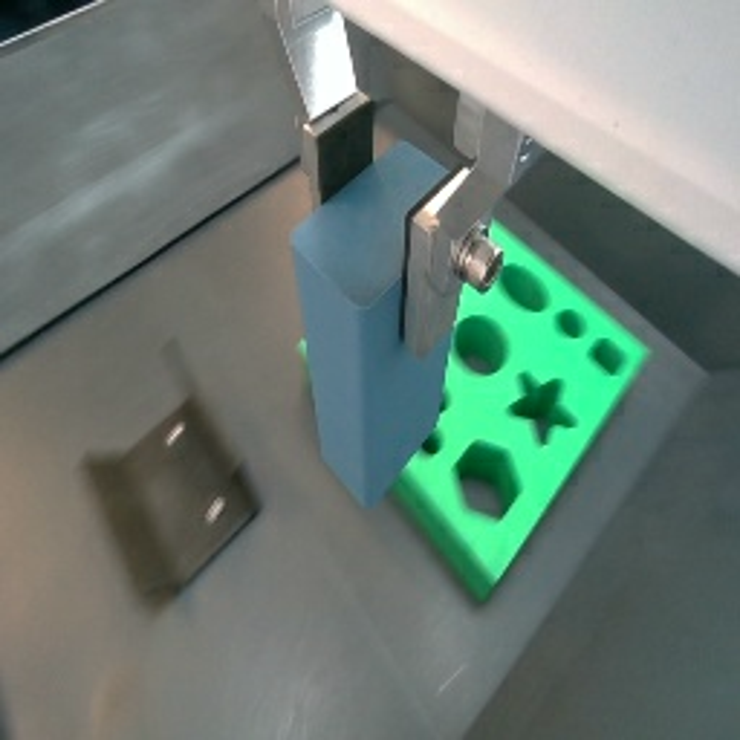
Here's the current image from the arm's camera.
Q: Quick one: depth of the surface at (x=241, y=122)?
A: 57.7cm
Q: Straight-line distance, the surface at (x=241, y=122) to the surface at (x=683, y=533)?
A: 57.1cm
Q: Distance of the surface at (x=594, y=250) from the lens?
A: 51.0cm
Q: I need the actual distance from the surface at (x=73, y=712) to the surface at (x=594, y=250), not the on-screen one.
A: 59.4cm
Q: Estimate the distance between the camera and the surface at (x=73, y=712).
A: 34.3cm
Q: Give the depth of the surface at (x=122, y=602) relative to the camera.
A: 37.7cm
